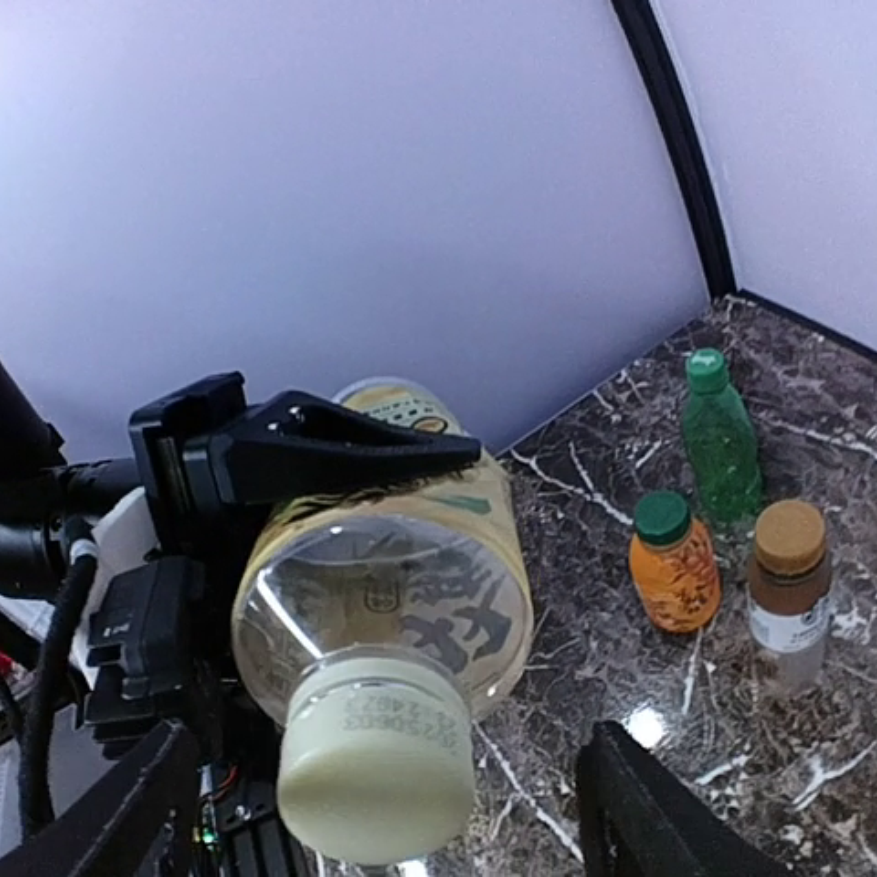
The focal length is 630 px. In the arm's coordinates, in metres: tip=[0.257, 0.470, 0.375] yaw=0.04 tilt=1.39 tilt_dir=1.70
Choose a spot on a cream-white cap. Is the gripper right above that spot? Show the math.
Cream-white cap: at (375, 790)
Where the gripper would land: (391, 757)
Gap right in the picture ≈ 0.002 m
Gap up in the picture ≈ -0.009 m
Picture right, in the arm's axes = (cos(yaw), sin(yaw)) = (cos(0.04), sin(0.04)) = (0.999, 0.040)
Picture up, in the arm's axes = (-sin(yaw), cos(yaw)) = (-0.040, 0.999)
Move = gap right × picture right + gap up × picture up = 0.002 × (0.999, 0.040) + (-0.009) × (-0.040, 0.999) = (0.002, -0.009) m
New position = tip + move = (0.257, 0.470) + (0.002, -0.009) = (0.259, 0.461) m
Length of the move = √(0.002² + (-0.009)²) = 0.009 m
Lined up (within 0.02 m)? 0.009 < 0.02, so yes
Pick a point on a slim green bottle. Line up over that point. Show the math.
Slim green bottle: at (720, 439)
Where the gripper would land: (391, 757)
Gap right in the picture ≈ 0.149 m
Gap up in the picture ≈ 0.297 m
Picture right, in the arm's axes = (cos(yaw), sin(yaw)) = (cos(0.04), sin(0.04)) = (0.999, 0.040)
Picture up, in the arm's axes = (-sin(yaw), cos(yaw)) = (-0.040, 0.999)
Move = gap right × picture right + gap up × picture up = 0.149 × (0.999, 0.040) + 0.297 × (-0.040, 0.999) = (0.137, 0.303) m
New position = tip + move = (0.257, 0.470) + (0.137, 0.303) = (0.394, 0.773) m
Length of the move = √(0.137² + 0.303²) = 0.333 m
Lined up before moving (within 0.02 m)? 0.333 ≥ 0.02, so no
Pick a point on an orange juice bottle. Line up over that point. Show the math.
Orange juice bottle: at (671, 552)
Where the gripper would land: (391, 757)
Gap right in the picture ≈ 0.079 m
Gap up in the picture ≈ 0.221 m
Picture right, in the arm's axes = (cos(yaw), sin(yaw)) = (cos(0.04), sin(0.04)) = (0.999, 0.040)
Picture up, in the arm's axes = (-sin(yaw), cos(yaw)) = (-0.040, 0.999)
Move = gap right × picture right + gap up × picture up = 0.079 × (0.999, 0.040) + 0.221 × (-0.040, 0.999) = (0.070, 0.224) m
New position = tip + move = (0.257, 0.470) + (0.070, 0.224) = (0.327, 0.694) m
Length of the move = √(0.070² + 0.224²) = 0.235 m
Lined up before moving (within 0.02 m)? 0.235 ≥ 0.02, so no
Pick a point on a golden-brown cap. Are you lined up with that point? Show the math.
Golden-brown cap: at (790, 528)
Where the gripper would land: (391, 757)
Gap right in the picture ≈ 0.136 m
Gap up in the picture ≈ 0.149 m
Picture right, in the arm's axes = (cos(yaw), sin(yaw)) = (cos(0.04), sin(0.04)) = (0.999, 0.040)
Picture up, in the arm's axes = (-sin(yaw), cos(yaw)) = (-0.040, 0.999)
Move = gap right × picture right + gap up × picture up = 0.136 × (0.999, 0.040) + 0.149 × (-0.040, 0.999) = (0.130, 0.154) m
New position = tip + move = (0.257, 0.470) + (0.130, 0.154) = (0.387, 0.624) m
Length of the move = √(0.130² + 0.154²) = 0.202 m
Lined up (within 0.02 m)? 0.202 ≥ 0.02, so no
